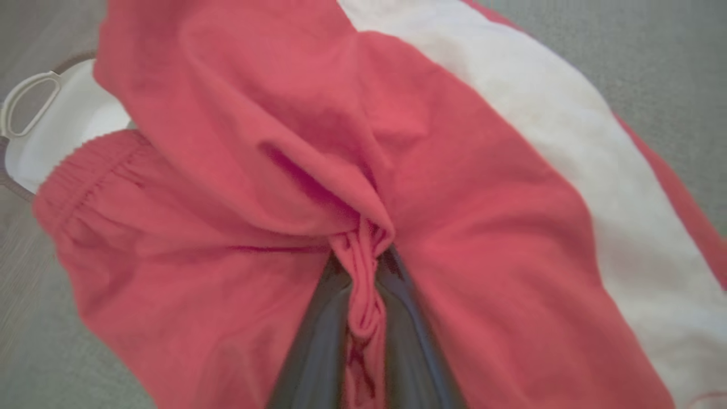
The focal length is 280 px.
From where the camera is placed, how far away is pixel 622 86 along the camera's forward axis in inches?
4.66

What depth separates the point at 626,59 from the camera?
12.3 cm

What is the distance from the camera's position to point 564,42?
0.126m

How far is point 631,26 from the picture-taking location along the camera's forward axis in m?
0.131

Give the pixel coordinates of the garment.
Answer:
[482,187]

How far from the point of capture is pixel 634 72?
4.77 inches

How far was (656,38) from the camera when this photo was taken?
12.9 centimetres

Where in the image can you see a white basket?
(57,119)

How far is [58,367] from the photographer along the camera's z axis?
0.307 ft

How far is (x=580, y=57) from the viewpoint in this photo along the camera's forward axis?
0.123 metres
